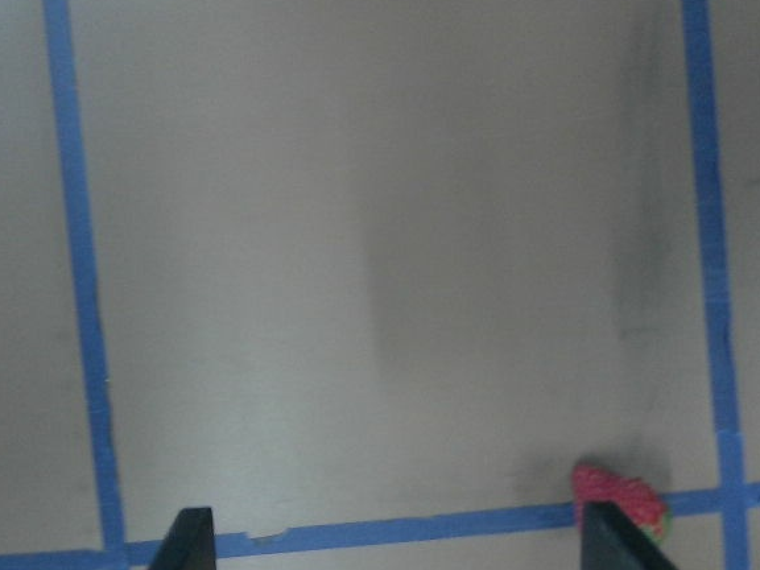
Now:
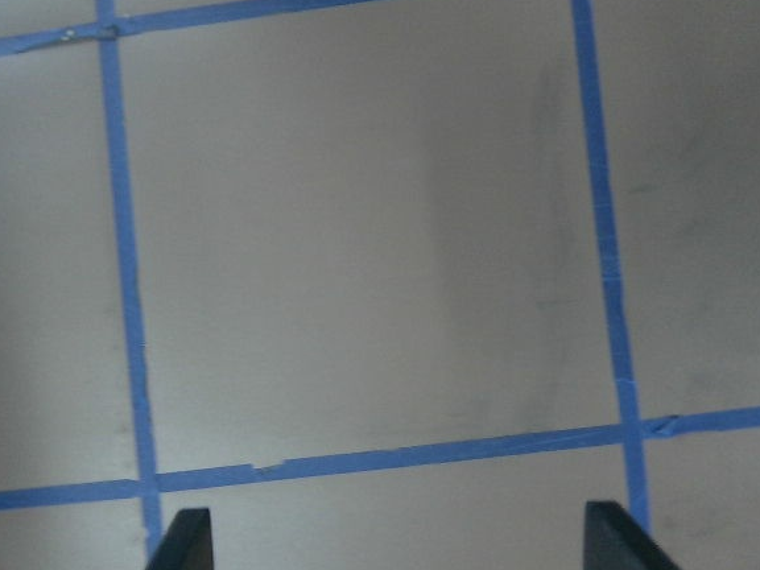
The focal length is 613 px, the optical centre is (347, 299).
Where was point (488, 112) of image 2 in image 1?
[561, 76]
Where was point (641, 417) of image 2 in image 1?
[747, 480]
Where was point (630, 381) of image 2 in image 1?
[736, 434]
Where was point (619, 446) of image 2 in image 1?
[717, 516]
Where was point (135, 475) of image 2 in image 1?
[98, 544]
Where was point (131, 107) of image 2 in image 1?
[84, 66]
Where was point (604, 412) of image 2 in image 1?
[701, 473]
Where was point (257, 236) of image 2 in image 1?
[253, 240]
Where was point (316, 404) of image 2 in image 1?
[328, 458]
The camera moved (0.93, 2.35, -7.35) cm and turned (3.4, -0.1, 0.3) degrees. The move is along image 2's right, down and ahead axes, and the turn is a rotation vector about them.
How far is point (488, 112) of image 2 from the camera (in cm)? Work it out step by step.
In image 1: (561, 76)
Lens distortion: small
Without the rotation = (561, 76) rotated by (-3.4, 0.1, -0.3) degrees = (557, 115)
Shift in x = 557 - 488 = 69 px
Pixels from centre = 557 - 347 = 210 px
Depth = (focal length * move right - pixels from centre * move ahead) / shift = (613 * 0.93 - 210 * (-7.35)) / 69 = (570.09 - (-1543.5)) / 69 = 2113.59 / 69 = 30.6 cm
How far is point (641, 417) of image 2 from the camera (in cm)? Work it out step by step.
In image 1: (747, 480)
Lens distortion: small
Without the rotation = (747, 480) rotated by (-3.4, 0.1, -0.3) degrees = (757, 518)
Shift in x = 757 - 641 = 116 px
Pixels from centre = 757 - 347 = 410 px
Depth = (focal length * move right - pixels from centre * move ahead) / shift = (613 * 0.93 - 410 * (-7.35)) / 116 = (570.09 - (-3013.5)) / 116 = 3583.59 / 116 = 30.9 cm
